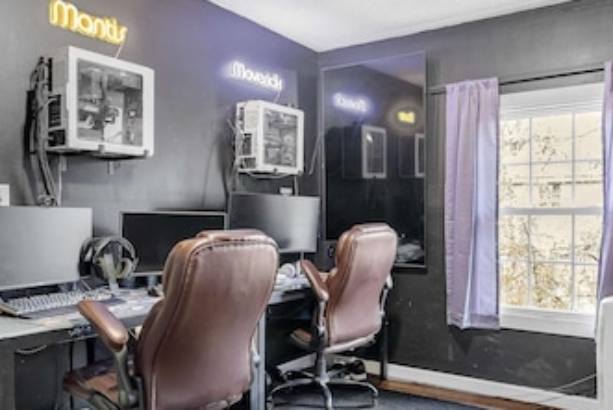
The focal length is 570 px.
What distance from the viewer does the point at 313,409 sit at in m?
3.59

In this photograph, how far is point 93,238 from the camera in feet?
9.47

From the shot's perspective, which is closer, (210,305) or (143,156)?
(210,305)

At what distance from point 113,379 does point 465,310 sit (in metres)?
2.50

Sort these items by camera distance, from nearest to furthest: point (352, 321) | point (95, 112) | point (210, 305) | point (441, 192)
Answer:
point (210, 305), point (95, 112), point (352, 321), point (441, 192)

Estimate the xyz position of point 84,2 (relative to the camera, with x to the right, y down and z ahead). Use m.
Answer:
(-1.18, -1.07, 3.07)

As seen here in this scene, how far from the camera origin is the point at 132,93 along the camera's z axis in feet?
9.91

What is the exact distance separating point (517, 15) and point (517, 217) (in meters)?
1.40

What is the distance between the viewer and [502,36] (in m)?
4.00

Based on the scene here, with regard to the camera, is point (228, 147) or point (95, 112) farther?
point (228, 147)

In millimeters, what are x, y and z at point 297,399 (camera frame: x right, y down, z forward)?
(-59, 1297, 3753)

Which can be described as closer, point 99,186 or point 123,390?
point 123,390

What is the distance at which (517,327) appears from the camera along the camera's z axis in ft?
12.7

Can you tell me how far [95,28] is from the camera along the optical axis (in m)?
3.11

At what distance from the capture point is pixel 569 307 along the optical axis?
3.81m

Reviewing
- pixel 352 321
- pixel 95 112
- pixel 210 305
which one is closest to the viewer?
pixel 210 305

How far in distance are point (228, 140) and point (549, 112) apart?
221cm

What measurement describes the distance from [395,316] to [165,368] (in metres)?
2.58

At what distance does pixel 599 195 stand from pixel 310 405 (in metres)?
2.35

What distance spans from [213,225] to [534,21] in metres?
2.55

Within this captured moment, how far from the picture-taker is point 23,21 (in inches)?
110

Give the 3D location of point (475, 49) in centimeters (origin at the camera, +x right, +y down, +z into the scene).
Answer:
(122, -112, 411)

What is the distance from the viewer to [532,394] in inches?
148
